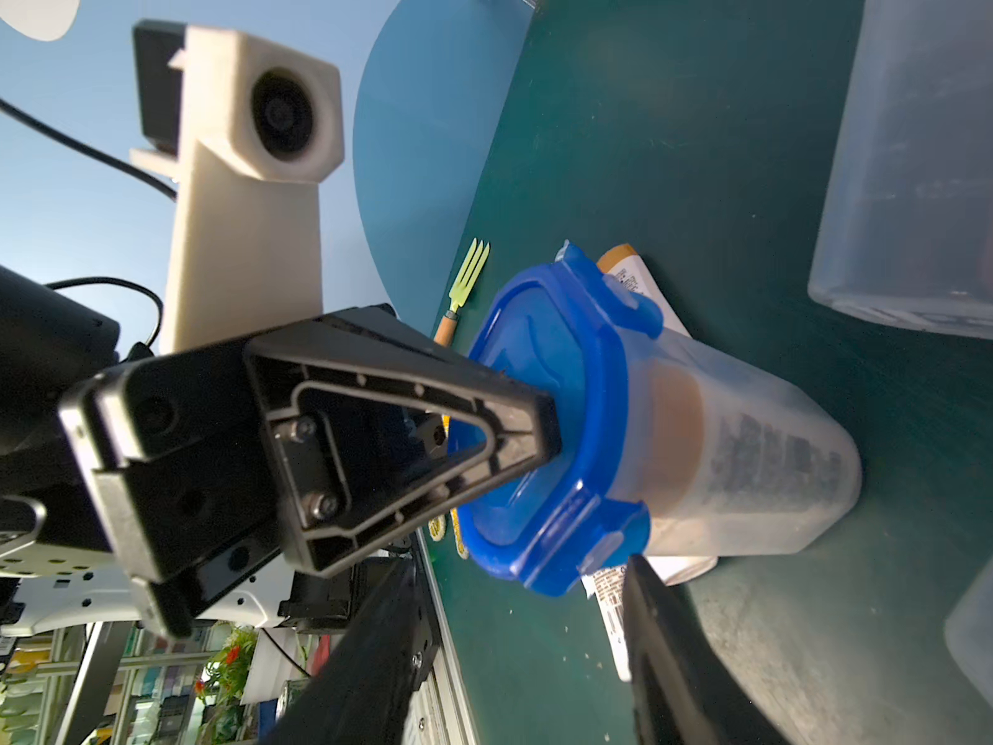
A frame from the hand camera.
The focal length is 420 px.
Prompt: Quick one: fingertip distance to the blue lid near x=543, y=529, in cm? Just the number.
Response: 1.4

